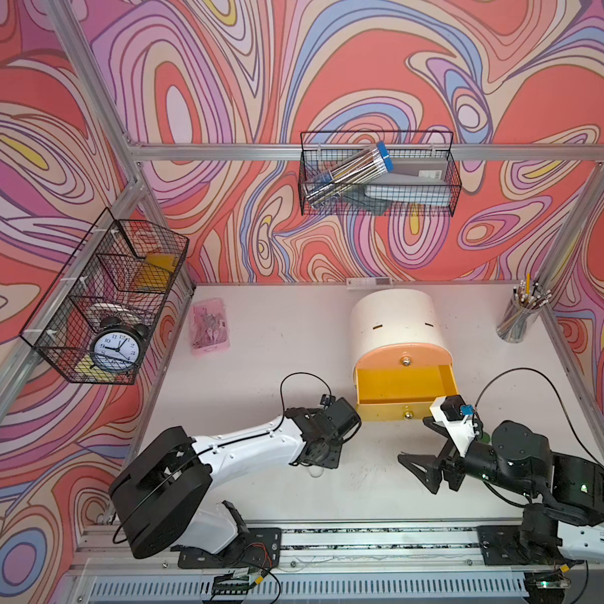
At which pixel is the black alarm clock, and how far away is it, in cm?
(116, 348), 68.8 cm
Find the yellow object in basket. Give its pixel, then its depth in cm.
(155, 273), 79.6 cm
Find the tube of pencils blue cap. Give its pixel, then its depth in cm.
(334, 181), 81.1 cm
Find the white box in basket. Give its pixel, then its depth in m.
(409, 181), 0.901 m
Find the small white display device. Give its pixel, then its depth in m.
(351, 284), 1.214 m
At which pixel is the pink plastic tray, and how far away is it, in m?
(210, 334), 1.073 m
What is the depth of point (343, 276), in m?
1.244
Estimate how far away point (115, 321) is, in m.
0.700
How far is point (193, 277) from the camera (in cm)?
122.7
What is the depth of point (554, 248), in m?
1.154
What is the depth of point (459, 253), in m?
1.181
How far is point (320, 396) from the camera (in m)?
0.821
